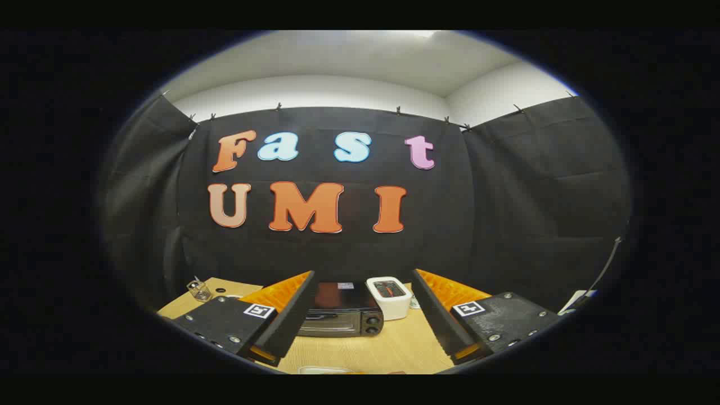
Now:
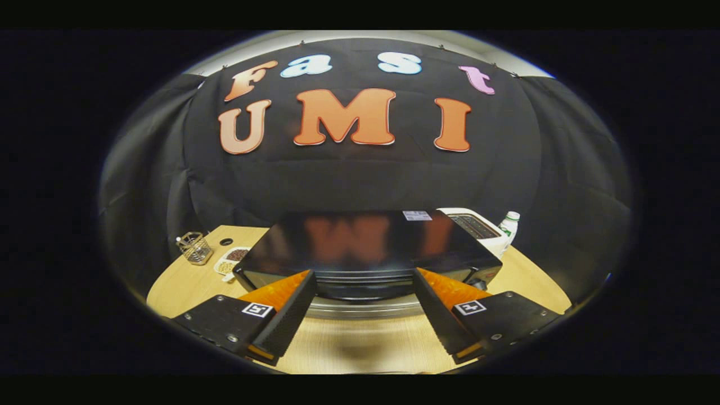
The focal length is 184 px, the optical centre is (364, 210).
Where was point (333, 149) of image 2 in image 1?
[297, 234]
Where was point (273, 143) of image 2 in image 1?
[253, 223]
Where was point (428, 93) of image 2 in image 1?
[370, 182]
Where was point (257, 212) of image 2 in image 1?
[240, 272]
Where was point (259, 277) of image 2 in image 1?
hidden
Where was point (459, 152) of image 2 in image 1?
[394, 232]
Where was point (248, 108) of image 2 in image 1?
[233, 188]
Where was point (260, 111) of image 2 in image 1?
[242, 193]
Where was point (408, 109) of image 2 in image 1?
[354, 199]
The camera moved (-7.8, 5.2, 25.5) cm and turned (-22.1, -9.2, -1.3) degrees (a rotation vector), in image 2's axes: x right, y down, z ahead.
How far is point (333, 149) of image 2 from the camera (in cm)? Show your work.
In image 1: (297, 234)
Lens distortion: too large to triangulate
Estimated depth ≈ 71.6 cm
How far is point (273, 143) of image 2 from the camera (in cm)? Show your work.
In image 1: (253, 223)
Lens distortion: too large to triangulate
Estimated depth ≈ 70.5 cm
